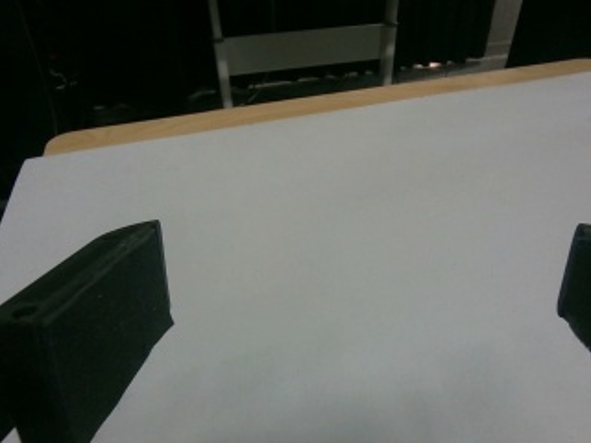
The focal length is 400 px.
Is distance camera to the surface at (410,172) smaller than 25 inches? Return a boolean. true
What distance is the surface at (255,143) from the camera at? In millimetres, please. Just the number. 376
